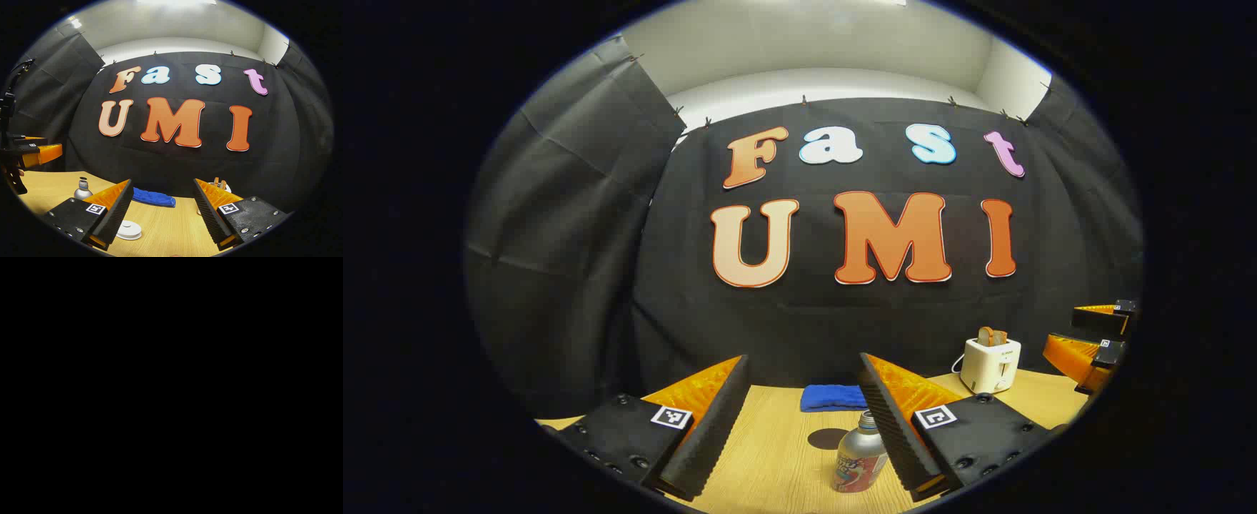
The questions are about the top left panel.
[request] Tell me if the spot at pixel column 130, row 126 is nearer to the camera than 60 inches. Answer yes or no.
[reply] yes
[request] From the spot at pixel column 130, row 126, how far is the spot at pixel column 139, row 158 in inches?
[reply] 9.6 inches
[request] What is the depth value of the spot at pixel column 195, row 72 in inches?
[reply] 32.4 inches
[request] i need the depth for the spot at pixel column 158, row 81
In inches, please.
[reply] 33.9 inches
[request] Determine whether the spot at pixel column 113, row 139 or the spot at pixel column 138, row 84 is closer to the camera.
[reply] the spot at pixel column 113, row 139
